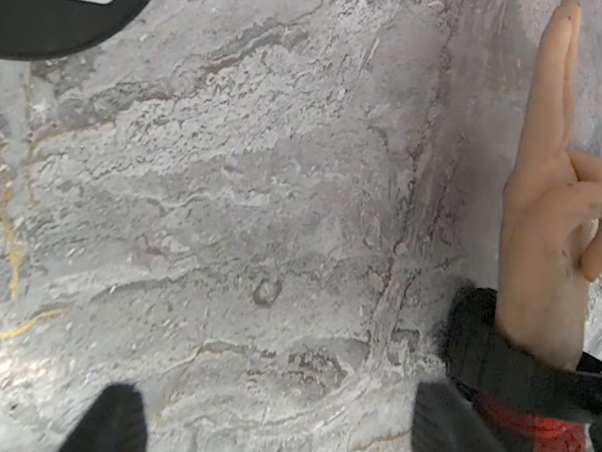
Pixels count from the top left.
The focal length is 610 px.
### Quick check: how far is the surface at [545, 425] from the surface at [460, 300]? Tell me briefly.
Just about 65 mm.

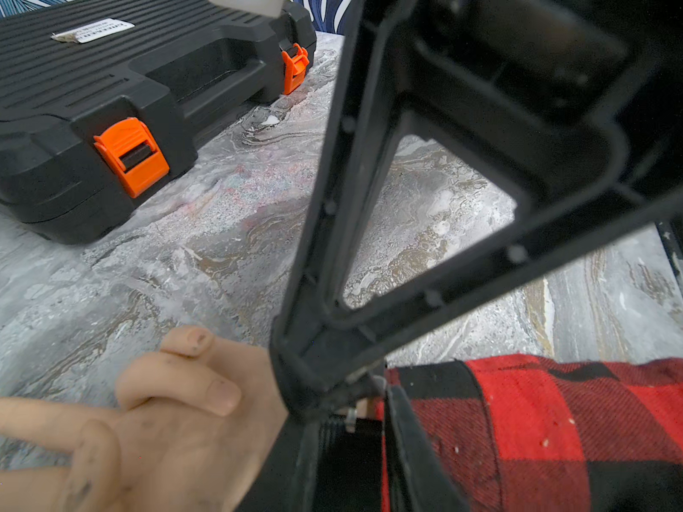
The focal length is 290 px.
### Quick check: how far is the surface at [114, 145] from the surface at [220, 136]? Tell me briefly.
Just about 124 mm.

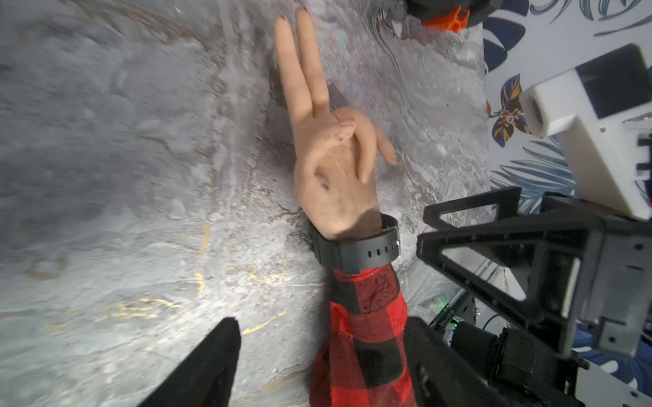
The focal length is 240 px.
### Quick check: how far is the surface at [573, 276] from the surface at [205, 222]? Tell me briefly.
Just about 214 mm.

